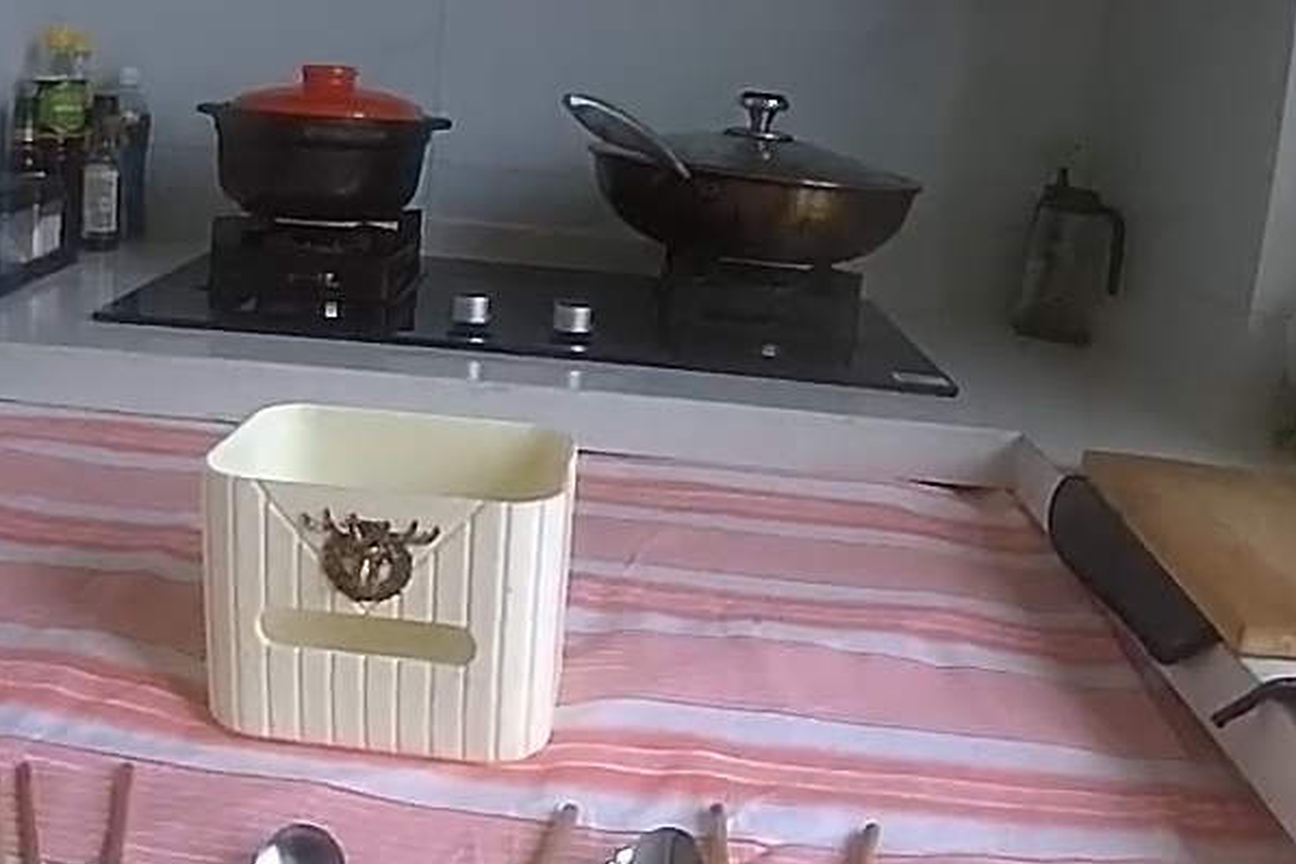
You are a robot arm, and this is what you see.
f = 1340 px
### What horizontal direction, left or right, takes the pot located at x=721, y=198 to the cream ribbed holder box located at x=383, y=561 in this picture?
left

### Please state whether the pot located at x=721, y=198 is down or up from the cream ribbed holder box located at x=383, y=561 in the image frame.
up

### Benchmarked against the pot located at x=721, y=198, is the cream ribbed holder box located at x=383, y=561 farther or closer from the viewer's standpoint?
closer

